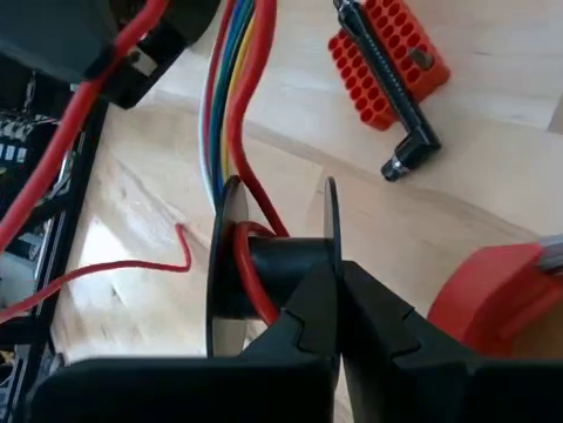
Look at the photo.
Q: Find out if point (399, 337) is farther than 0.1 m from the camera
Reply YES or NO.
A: NO
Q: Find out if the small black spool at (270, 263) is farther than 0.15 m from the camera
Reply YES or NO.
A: NO
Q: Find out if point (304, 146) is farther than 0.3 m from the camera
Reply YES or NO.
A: NO
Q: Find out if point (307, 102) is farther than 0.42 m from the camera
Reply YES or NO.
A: NO
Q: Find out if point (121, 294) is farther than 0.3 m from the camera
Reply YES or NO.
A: YES
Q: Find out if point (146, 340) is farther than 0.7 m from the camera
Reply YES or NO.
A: NO
